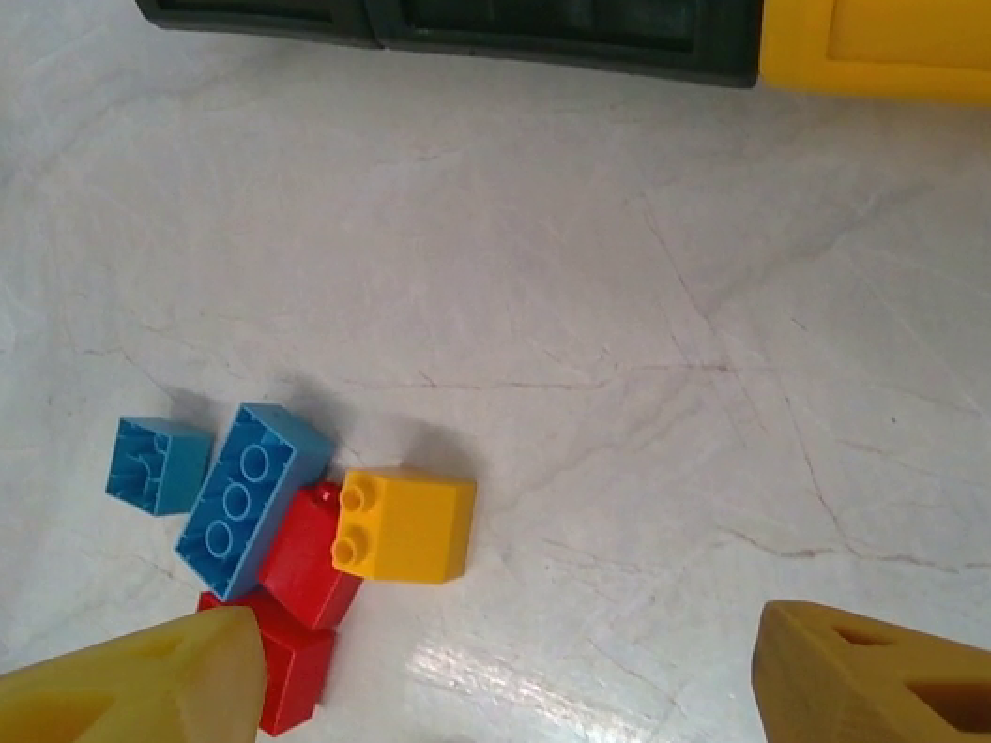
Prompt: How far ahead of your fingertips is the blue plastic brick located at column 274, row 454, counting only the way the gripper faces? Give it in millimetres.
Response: 149 mm.

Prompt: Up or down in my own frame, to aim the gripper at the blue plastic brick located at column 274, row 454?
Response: Down.

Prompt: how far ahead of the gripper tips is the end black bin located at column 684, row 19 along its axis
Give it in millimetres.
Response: 132 mm.

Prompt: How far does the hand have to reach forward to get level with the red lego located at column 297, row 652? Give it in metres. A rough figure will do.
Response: 0.11 m.

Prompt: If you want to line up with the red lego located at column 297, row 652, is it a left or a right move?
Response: Left.

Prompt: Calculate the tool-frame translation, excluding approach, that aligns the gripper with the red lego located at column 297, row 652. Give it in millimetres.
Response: Left 67 mm and down 119 mm.

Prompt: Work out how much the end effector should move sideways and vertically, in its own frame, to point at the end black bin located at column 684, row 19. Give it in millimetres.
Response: Right 45 mm and up 70 mm.

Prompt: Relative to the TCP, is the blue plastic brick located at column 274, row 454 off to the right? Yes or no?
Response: No.

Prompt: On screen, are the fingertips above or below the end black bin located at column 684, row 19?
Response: Below.

